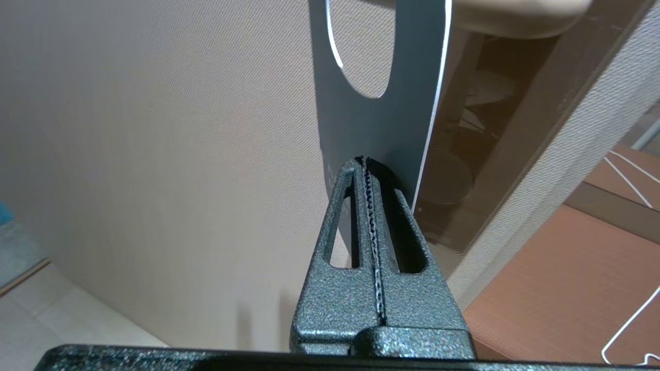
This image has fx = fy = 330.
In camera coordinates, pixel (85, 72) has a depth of 29.9 centimetres.
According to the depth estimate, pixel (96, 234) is 61.4 centimetres from the camera.
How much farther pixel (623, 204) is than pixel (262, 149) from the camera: 48.4 centimetres.
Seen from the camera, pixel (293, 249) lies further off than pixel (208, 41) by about 10.8 centimetres.
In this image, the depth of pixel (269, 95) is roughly 20.4 centimetres.
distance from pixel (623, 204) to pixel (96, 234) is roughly 109.8 centimetres
